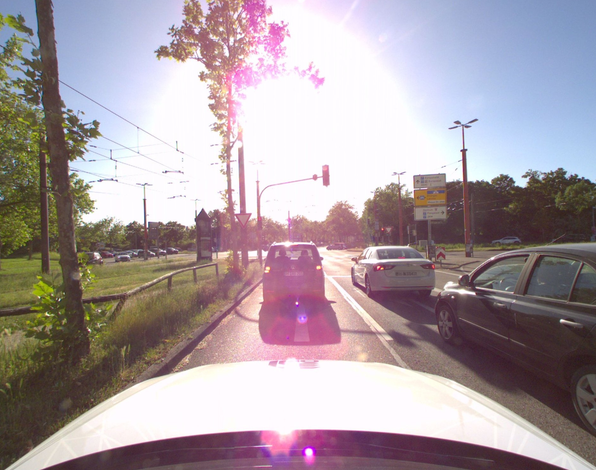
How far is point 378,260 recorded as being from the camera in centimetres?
858

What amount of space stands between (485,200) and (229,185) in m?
63.1

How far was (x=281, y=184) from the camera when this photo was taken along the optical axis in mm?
18030

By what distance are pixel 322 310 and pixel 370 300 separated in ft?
5.95

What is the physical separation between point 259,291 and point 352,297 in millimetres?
3277

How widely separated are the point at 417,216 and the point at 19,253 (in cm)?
6358

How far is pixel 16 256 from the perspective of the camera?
166ft

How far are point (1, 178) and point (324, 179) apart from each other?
2467cm

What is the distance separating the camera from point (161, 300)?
18.3ft

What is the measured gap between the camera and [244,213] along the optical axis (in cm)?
1467

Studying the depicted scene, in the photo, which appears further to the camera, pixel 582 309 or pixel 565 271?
pixel 565 271

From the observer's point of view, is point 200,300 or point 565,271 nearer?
point 565,271

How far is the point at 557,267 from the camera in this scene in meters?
3.24

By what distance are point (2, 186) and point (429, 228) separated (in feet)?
225

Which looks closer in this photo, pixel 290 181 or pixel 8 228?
pixel 290 181

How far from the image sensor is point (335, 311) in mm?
7109

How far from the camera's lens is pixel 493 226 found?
213 feet

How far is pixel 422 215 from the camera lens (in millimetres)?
22513

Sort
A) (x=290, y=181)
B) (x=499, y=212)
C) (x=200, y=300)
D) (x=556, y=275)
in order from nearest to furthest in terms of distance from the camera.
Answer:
(x=556, y=275) → (x=200, y=300) → (x=290, y=181) → (x=499, y=212)

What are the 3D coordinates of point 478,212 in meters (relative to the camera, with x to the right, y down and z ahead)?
(34.56, -4.34, 60.54)

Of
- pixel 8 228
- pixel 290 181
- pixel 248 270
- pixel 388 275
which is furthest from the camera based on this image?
pixel 8 228

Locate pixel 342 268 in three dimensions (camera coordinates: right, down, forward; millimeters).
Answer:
(2722, 2113, 19412)

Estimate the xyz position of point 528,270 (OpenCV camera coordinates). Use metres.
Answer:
(2.46, 0.39, 3.37)
